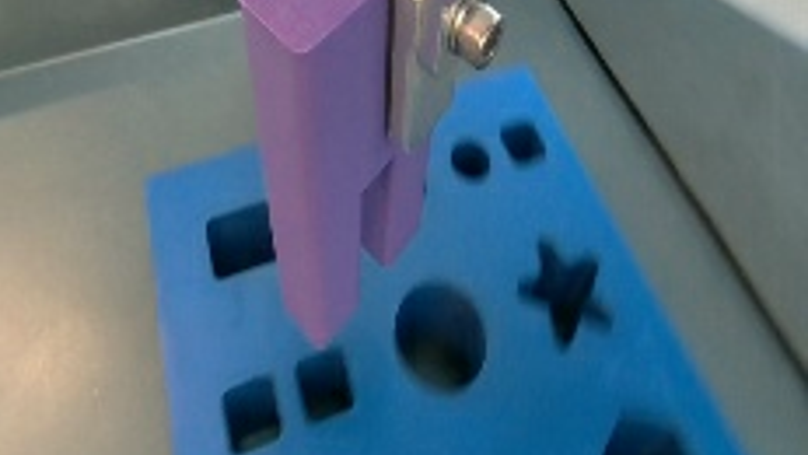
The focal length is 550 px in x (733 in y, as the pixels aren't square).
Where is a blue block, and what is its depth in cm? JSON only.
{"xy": [508, 432], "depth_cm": 23.1}
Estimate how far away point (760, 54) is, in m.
0.33
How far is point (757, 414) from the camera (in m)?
0.29
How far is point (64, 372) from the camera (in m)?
0.29
